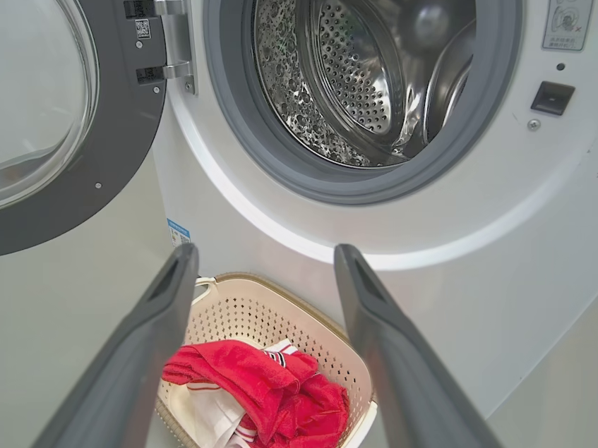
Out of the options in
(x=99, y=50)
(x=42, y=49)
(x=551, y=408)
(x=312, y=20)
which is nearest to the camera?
(x=42, y=49)

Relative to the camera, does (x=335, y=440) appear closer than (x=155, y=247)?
Yes

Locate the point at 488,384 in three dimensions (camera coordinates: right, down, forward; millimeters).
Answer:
(199, 171, 394)

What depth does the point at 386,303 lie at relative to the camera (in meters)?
0.09

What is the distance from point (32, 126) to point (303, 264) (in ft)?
1.13

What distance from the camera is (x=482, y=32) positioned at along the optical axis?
25.7cm

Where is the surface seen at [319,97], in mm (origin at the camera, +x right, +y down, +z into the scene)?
(40, -264, 733)

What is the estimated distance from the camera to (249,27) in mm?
416

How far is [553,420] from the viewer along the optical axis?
1.789ft

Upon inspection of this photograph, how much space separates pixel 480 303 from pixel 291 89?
49.4 centimetres

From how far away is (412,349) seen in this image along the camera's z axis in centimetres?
7.3

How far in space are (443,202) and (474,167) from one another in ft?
0.14

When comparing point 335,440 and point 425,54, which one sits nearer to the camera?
point 335,440

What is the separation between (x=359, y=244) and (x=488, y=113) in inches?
7.49

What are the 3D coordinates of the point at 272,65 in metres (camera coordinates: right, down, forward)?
(-0.047, -0.282, 0.614)

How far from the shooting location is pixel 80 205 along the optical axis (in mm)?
403

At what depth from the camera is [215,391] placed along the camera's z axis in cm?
41.8

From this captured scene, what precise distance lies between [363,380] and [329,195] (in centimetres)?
22.0

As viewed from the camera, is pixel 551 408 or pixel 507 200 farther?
pixel 551 408

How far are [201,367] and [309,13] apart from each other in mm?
642

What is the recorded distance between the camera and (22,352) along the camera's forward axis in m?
0.51

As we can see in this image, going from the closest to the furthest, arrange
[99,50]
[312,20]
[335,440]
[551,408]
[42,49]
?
1. [42,49]
2. [99,50]
3. [335,440]
4. [551,408]
5. [312,20]

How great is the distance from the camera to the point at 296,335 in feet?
1.67
